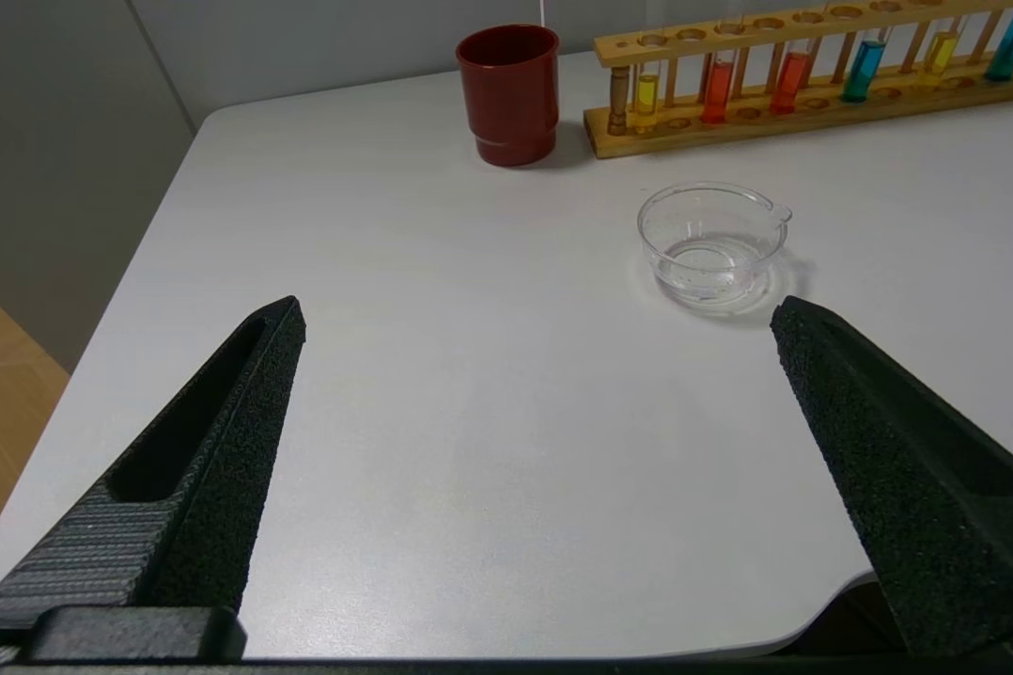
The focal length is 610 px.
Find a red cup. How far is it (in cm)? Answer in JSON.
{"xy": [507, 125], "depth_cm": 48.0}
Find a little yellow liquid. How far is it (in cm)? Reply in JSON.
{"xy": [649, 81], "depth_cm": 47.3}
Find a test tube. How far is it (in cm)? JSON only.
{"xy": [1012, 43], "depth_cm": 46.6}
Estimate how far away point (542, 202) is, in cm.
46.2
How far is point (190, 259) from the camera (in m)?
0.469
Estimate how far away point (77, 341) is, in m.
0.952
